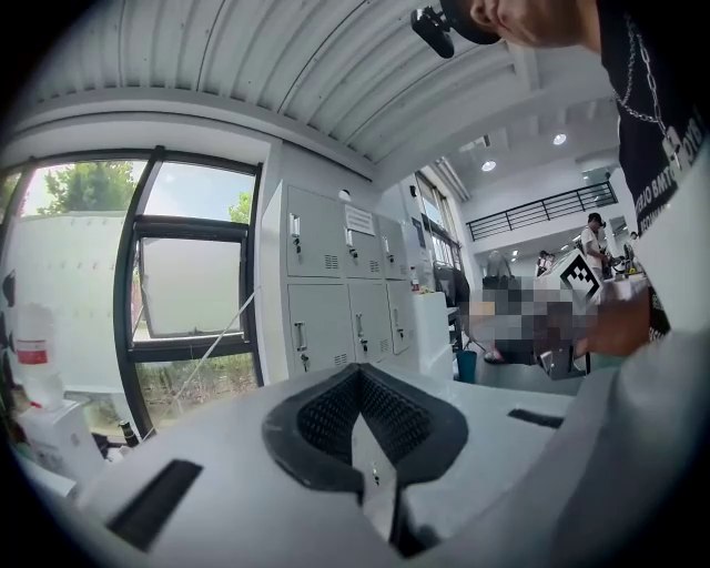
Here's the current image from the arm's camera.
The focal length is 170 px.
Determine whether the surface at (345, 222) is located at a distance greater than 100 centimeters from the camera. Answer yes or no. No.
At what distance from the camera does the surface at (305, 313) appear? 63.9 centimeters.
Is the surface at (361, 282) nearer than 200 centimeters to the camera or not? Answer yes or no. Yes.
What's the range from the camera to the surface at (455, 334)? 210.6 centimeters.
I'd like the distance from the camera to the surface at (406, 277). 116.6 centimeters.
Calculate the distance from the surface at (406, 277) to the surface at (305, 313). 78.2 centimeters.
